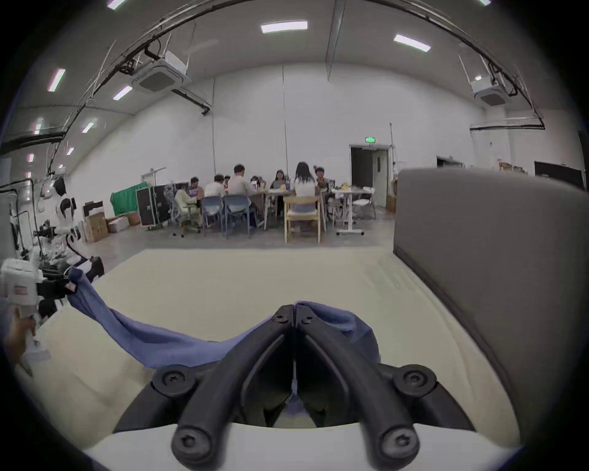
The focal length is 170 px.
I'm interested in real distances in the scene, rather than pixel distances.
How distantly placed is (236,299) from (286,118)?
594.0 cm

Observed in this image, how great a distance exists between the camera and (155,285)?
0.706 m

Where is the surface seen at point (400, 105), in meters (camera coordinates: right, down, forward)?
(3.865, -4.769, 4.419)

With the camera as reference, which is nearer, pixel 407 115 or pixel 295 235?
pixel 295 235

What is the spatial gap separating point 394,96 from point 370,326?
7440mm

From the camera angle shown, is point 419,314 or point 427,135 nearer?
point 419,314

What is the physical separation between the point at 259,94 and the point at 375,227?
18.459 ft

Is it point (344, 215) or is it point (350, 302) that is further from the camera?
point (344, 215)

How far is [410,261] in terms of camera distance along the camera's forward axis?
78.2cm

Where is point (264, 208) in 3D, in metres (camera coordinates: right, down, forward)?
(-0.618, -0.569, 3.624)

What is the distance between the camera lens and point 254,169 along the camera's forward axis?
5.507 metres

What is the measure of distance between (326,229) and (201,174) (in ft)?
16.745

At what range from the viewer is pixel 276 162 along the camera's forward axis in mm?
5408

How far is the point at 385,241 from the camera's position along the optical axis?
101.84 inches

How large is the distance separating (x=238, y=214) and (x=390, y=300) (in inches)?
112.35

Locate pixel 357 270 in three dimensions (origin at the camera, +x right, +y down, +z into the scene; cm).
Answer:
(31.1, 17.1, 80.9)

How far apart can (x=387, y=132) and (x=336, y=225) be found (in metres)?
4.284

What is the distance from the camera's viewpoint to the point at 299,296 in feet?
2.161

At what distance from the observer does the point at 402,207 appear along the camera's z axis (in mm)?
854

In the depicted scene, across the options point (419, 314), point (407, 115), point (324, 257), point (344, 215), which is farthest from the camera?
point (407, 115)

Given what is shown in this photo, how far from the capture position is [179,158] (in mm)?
5450

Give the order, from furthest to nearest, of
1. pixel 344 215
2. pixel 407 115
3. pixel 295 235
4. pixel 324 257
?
pixel 407 115 → pixel 344 215 → pixel 295 235 → pixel 324 257

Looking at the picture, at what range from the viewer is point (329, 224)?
3.732m
